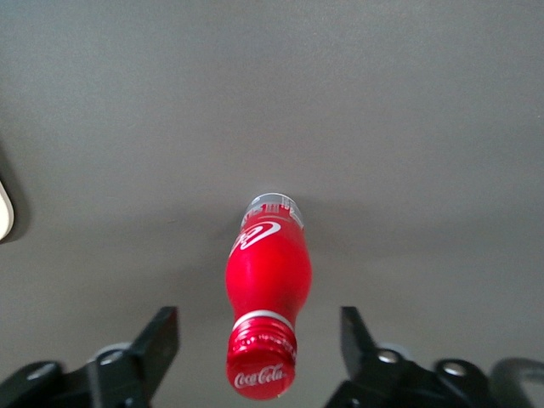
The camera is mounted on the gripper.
Estimate the distance from the camera to the bottle near x=268, y=271.
Answer:
155 millimetres
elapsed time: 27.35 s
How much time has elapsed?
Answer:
27.35 s have elapsed.
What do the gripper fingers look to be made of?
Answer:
They look like black plastic or coated metal, with metal screws.
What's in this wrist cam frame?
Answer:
A red Coca-Cola bottle sits on a plain grey surface between two black gripper fingers, with part of a white object at the left edge.
distance camera pixel x=159, y=190
Answer:
289 millimetres
Is pixel x=130, y=220 in excess of 200 millimetres from the lens?
Answer:
yes
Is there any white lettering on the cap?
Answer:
Yes, the cap has white lettering on it.
Order pixel x=470, y=387 and pixel x=319, y=64 by distance to the camera: which is closest?
Answer:
pixel x=470, y=387
